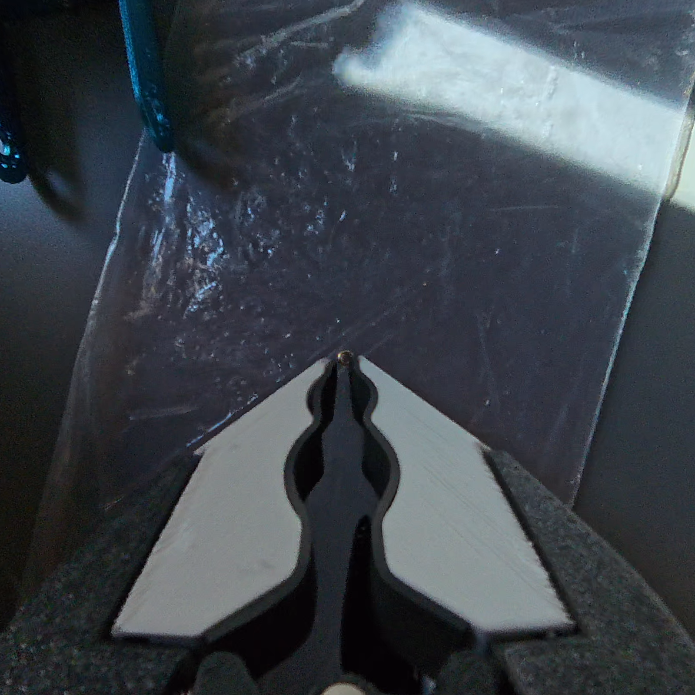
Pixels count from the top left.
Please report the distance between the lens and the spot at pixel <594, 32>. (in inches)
6.9 inches
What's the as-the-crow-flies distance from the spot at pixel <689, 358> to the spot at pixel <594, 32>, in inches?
4.5 inches
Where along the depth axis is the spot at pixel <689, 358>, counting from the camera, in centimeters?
15.7 centimeters
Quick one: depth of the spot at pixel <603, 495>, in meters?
0.152 meters
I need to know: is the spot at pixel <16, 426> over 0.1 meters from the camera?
yes
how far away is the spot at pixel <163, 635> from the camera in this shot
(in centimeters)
5.8 centimeters
